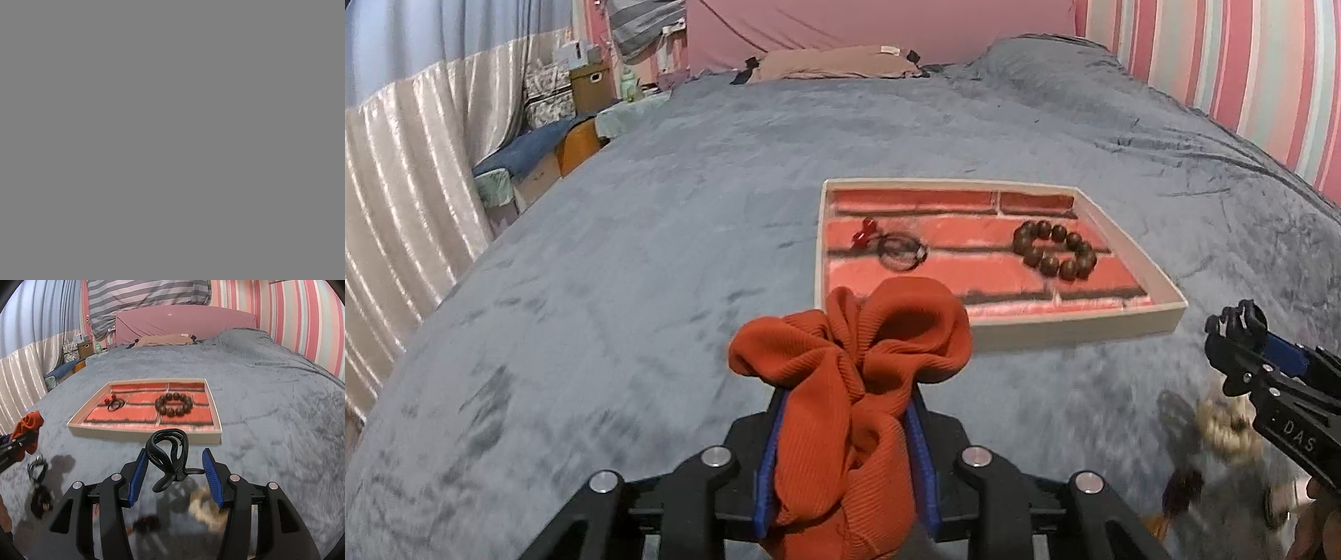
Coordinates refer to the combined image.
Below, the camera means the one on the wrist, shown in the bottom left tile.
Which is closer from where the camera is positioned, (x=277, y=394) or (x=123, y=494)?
(x=123, y=494)

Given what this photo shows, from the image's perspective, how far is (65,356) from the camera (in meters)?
1.387

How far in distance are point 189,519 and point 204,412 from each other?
0.238 metres

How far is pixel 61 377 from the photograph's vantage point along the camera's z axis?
4.107 ft

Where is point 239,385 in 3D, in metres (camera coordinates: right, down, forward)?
(0.245, -0.126, 0.446)

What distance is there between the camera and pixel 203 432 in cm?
22.2

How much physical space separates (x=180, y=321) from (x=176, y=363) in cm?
124.8

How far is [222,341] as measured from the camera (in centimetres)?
122.3

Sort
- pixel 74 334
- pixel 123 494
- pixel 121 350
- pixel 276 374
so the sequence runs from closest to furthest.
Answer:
pixel 123 494, pixel 276 374, pixel 121 350, pixel 74 334

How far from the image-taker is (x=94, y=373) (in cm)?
66.6

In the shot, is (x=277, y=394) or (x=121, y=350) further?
(x=121, y=350)

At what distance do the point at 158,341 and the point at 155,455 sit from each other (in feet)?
5.259

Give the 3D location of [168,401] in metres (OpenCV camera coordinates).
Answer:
(-0.011, -0.049, 0.361)

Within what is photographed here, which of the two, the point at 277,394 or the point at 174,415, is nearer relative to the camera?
the point at 174,415

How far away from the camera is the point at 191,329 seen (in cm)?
146.8

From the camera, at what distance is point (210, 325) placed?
4.617ft

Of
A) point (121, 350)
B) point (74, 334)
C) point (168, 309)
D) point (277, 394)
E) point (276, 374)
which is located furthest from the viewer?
point (74, 334)

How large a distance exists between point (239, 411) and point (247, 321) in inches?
73.90

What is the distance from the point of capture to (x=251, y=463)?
0.641 feet

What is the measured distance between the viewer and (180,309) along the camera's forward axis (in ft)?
4.406

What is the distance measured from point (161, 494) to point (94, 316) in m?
2.333

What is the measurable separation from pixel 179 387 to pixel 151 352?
71.9 centimetres

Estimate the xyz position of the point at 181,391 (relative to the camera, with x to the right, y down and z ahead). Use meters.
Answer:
(0.026, -0.086, 0.408)
